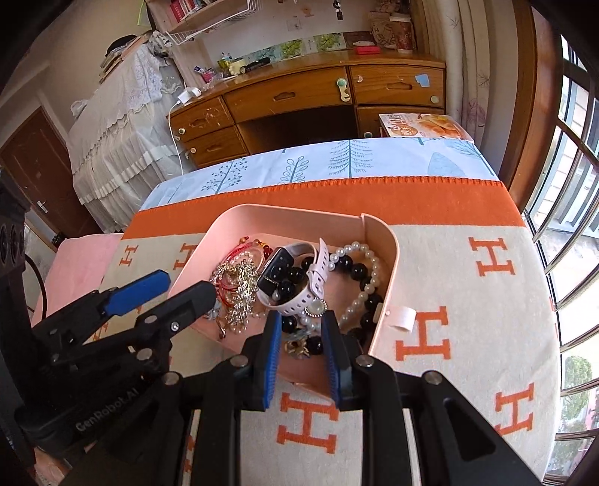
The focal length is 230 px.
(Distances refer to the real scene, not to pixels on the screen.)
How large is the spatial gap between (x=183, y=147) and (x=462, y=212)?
126.8cm

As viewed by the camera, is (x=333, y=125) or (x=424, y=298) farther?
(x=333, y=125)

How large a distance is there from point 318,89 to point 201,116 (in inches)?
20.56

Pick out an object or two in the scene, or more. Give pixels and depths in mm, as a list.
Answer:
- white-strapped watch [288,284]: 195 mm

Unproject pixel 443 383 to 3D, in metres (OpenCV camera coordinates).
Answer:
(0.049, 0.043, 0.058)

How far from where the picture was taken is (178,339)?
0.686 ft

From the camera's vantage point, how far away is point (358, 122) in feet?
2.383

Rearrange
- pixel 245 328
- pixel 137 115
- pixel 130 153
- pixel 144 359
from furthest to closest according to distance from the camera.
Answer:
pixel 130 153 > pixel 137 115 > pixel 245 328 > pixel 144 359

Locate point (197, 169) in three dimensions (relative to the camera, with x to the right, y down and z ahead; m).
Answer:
(-0.574, -0.494, 1.115)

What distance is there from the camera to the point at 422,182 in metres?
0.236

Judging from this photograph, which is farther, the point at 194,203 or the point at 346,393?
the point at 194,203

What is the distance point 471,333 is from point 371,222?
124 mm

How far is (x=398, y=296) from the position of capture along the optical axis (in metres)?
0.176

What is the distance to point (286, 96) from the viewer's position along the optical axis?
2.269 ft

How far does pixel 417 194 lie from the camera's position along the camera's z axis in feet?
0.750

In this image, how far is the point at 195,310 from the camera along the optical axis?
11.9 centimetres

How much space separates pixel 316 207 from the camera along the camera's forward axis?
0.256m

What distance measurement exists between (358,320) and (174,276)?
0.229 meters
